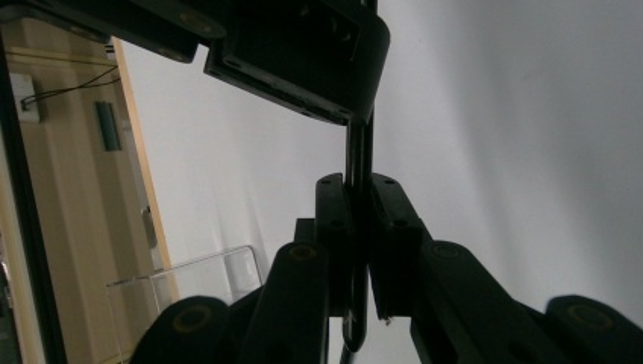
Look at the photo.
**Question:** is the spot at (87, 20) closer than 0.03 m to the camera
Write 1 for yes and 0 for no.
**Answer:** 0

**Question:** is the spot at (297, 190) closer than 0.1 m to the camera
Write 1 for yes and 0 for no.
**Answer:** 0

**Question:** is the spot at (17, 158) closer than 0.5 m to the camera
Write 1 for yes and 0 for no.
**Answer:** 0

**Question:** is the spot at (479, 94) closer than 0.3 m to the camera
Write 1 for yes and 0 for no.
**Answer:** 1

**Question:** is the spot at (105, 23) closer than 0.045 m to the camera
Write 1 for yes and 0 for no.
**Answer:** 0

**Question:** is the spot at (100, 335) closer than 3 m to the camera
Write 1 for yes and 0 for no.
**Answer:** 1

**Question:** Compute the depth of the spot at (442, 231) in camera coordinates.
**Answer:** 0.168 m

**Question:** Roughly how far is the spot at (100, 335) from the spot at (17, 158) in the actual scene?
**Answer:** 0.682 m

